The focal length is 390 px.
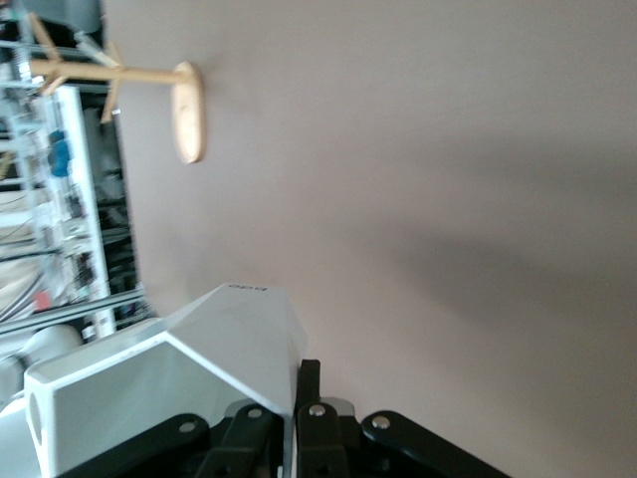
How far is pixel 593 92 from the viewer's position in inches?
11.28

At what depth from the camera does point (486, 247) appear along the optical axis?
378 millimetres

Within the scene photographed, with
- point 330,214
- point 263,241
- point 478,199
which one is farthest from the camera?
point 263,241

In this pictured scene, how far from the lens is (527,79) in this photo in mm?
321

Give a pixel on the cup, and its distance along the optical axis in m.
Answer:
(168, 388), 0.164 m

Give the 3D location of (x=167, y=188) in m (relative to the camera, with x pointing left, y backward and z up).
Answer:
(0.454, -1.137, 0.154)

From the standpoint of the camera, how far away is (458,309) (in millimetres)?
417

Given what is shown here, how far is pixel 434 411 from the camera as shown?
47.2 centimetres

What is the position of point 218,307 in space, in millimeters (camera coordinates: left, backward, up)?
(48, -182, -31)

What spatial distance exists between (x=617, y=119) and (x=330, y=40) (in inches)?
13.37

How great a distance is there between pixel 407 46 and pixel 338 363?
0.46 m

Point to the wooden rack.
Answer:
(152, 75)

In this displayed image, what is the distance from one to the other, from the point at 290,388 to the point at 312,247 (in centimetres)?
47.9

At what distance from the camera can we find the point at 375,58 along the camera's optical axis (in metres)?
0.44

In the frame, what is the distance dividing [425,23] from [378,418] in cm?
39.5

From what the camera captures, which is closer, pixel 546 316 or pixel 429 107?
pixel 546 316

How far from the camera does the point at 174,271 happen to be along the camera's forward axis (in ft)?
3.99

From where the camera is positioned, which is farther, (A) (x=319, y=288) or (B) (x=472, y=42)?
(A) (x=319, y=288)

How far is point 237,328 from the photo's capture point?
0.545 feet
